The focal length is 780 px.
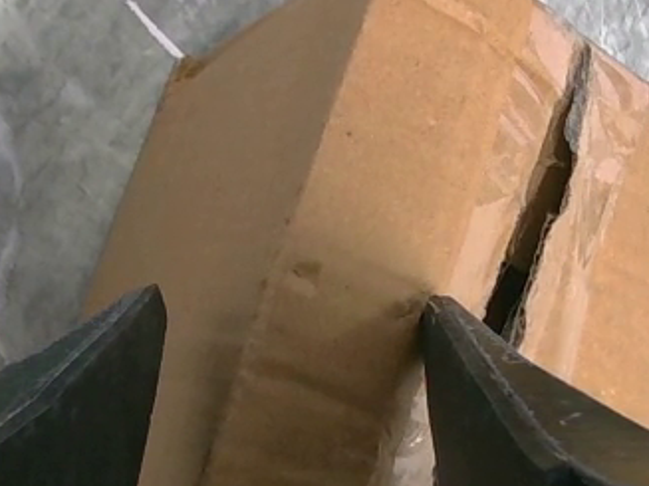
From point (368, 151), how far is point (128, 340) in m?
0.054

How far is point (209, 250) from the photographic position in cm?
16.6

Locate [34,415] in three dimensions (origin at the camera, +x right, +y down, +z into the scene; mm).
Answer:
(-33, 19, 88)

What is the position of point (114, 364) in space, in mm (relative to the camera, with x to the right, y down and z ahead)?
(-32, 18, 118)

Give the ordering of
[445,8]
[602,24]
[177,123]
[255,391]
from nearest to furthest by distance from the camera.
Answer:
[255,391] < [445,8] < [177,123] < [602,24]

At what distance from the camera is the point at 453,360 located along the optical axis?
0.118 metres

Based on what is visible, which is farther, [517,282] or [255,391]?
[517,282]

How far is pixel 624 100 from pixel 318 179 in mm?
88

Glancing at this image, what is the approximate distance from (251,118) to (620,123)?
8.7 cm

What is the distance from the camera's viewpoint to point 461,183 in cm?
15.3

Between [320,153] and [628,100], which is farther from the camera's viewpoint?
[628,100]

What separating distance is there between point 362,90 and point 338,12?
0.025m

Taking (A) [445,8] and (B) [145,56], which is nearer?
(A) [445,8]

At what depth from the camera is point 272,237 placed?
139 mm

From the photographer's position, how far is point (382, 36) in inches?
5.74

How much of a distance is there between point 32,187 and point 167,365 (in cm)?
11.5

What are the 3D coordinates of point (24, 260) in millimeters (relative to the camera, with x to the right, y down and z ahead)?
(-95, 6, 246)

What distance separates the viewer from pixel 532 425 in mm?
86

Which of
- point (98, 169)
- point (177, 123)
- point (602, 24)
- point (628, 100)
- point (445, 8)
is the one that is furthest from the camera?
point (602, 24)

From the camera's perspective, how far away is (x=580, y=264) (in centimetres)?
17.5

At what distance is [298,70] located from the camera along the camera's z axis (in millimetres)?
163

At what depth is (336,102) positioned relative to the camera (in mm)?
140

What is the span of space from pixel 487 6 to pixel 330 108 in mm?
45
